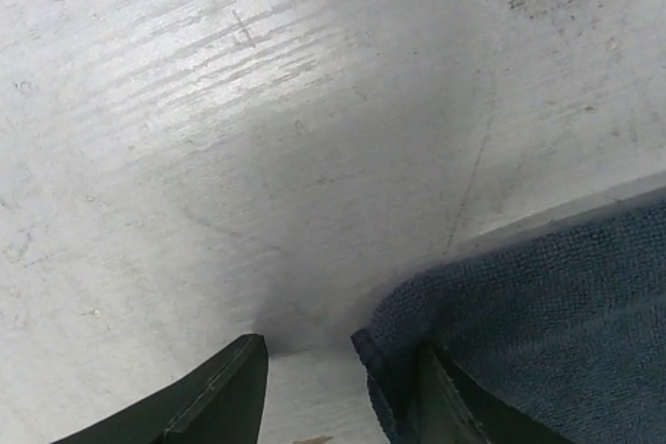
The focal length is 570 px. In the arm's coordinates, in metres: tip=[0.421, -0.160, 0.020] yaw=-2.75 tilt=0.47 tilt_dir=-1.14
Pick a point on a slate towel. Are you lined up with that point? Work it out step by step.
Slate towel: at (655, 331)
Where the gripper would land: (338, 346)
Offset right in the picture ≈ 0.082 m
Offset up in the picture ≈ 0.006 m
Picture right, in the arm's axes = (cos(yaw), sin(yaw)) = (cos(-2.75), sin(-2.75)) = (-0.924, -0.382)
Picture up, in the arm's axes = (-sin(yaw), cos(yaw)) = (0.382, -0.924)
Move = offset right * picture right + offset up * picture up = 0.082 * (-0.924, -0.382) + 0.006 * (0.382, -0.924) = (-0.073, -0.037) m
New position = tip + move = (0.421, -0.160) + (-0.073, -0.037) = (0.348, -0.197) m
Distance to move = sqrt((-0.073)^2 + (-0.037)^2) = 0.082 m
Lined up (within 0.02 m)? 0.082 >= 0.02, so no
